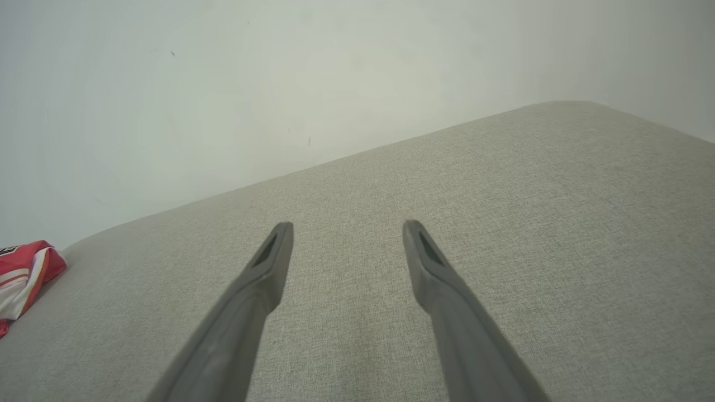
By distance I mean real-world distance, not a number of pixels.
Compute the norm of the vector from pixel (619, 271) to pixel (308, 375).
approx. 8.3 inches
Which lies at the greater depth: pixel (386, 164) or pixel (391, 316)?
pixel (386, 164)
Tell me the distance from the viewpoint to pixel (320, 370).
approx. 6.9 inches
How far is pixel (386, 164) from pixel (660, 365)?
approx. 12.1 inches
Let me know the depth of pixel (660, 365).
approx. 5.1 inches
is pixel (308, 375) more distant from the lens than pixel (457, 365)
yes
